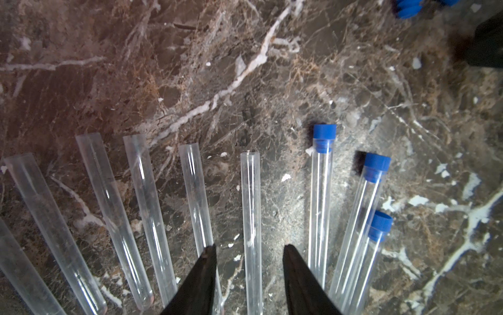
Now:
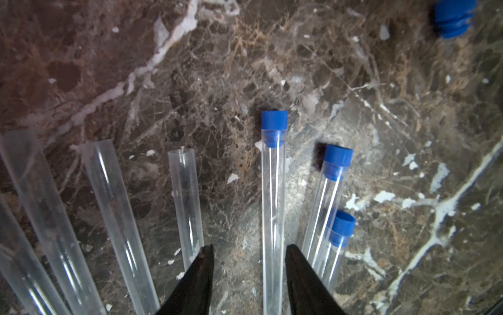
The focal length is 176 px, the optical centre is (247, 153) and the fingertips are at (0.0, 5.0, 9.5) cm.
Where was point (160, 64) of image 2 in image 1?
[237, 88]
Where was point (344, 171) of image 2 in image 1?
[382, 175]
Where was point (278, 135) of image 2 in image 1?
[328, 143]
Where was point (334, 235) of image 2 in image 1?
[374, 230]
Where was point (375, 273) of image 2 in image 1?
[410, 272]
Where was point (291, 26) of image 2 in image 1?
[339, 59]
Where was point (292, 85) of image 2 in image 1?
[338, 104]
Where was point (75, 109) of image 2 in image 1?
[173, 120]
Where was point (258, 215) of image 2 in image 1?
[305, 210]
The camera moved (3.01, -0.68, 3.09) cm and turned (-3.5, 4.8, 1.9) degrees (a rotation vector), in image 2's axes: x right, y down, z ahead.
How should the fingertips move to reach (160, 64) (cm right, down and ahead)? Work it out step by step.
Match in image 1: (237, 88)
Lens distortion: small
Corrected for the turn = (237, 88) rotated by (3.5, -4.8, -1.9) degrees = (219, 75)
Shift in x = 219 − 160 = 59 px
Pixels from centre = 219 − 247 = -28 px
Depth = (focal length × move right − pixels from centre × move ahead) / shift = (176 × 3.01 − (-28) × 3.09) / 59 = (529.76 − (-86.52)) / 59 = 616.28 / 59 = 10.4 cm
Right of the camera ≈ -5.1 cm
Down from the camera ≈ -4.9 cm
Offset = (right, down, depth) − fingertips = (-5.1, -4.9, 10.4) − (0.0, 5.0, 9.5) = (-5.1, -9.9, 0.9) cm
If I closed now, would that point be between the fingertips? no
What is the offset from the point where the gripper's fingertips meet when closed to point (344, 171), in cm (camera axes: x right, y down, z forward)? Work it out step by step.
Match in image 1: (382, 175)
Lens distortion: small
Corrected for the turn = (382, 175) rotated by (3.5, -4.8, -1.9) degrees = (360, 159)
Shift in x = 360 − 344 = 16 px
Pixels from centre = 360 − 247 = 113 px
Depth = (focal length × move right − pixels from centre × move ahead) / shift = (176 × 3.01 − 113 × 3.09) / 16 = (529.76 − 349.17) / 16 = 180.59 / 16 = 11.3 cm
Right of the camera = (x − centre x) × depth / focal length = (344 − 247) × 11.3 / 176 = 6.2 cm
Down from the camera = (y − centre y) × depth / focal length = (171 − 153) × 11.3 / 176 = 1.2 cm
Offset = (right, down, depth) − fingertips = (6.2, 1.2, 11.3) − (0.0, 5.0, 9.5) = (6.2, -3.8, 1.8) cm
If I closed now, would that point be between the fingertips? no
